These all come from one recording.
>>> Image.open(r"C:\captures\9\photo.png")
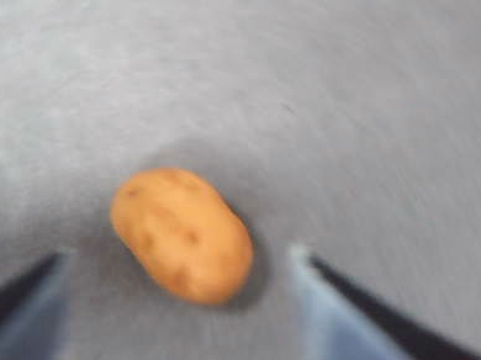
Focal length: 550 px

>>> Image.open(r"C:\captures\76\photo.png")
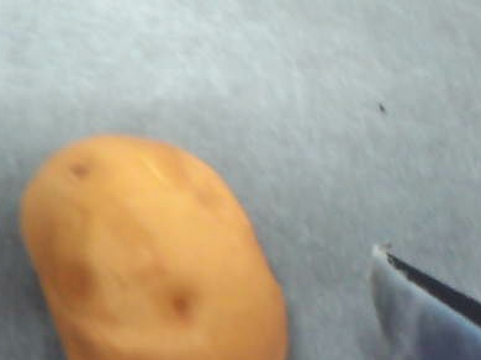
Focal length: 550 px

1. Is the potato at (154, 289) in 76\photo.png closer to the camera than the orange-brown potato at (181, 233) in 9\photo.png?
Yes.
